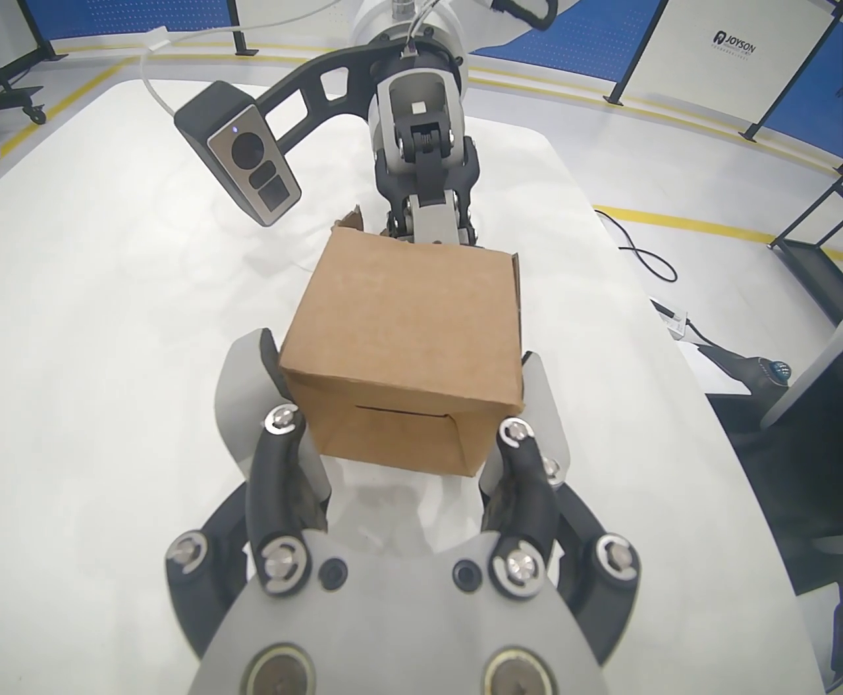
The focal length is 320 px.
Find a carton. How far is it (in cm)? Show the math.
Pixel: (407, 314)
Endpoints: (287, 332), (522, 372)
Size in the image = sqrt((522 - 287)^2 + (372 - 332)^2) = 238 px
Physical size ≈ 8.0 cm
Depth = focal length * physical size / size in the image = 320 * 8.0 / 238 = 10.8 cm
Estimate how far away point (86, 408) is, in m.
0.16
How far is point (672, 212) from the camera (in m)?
1.57
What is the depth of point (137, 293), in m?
0.20
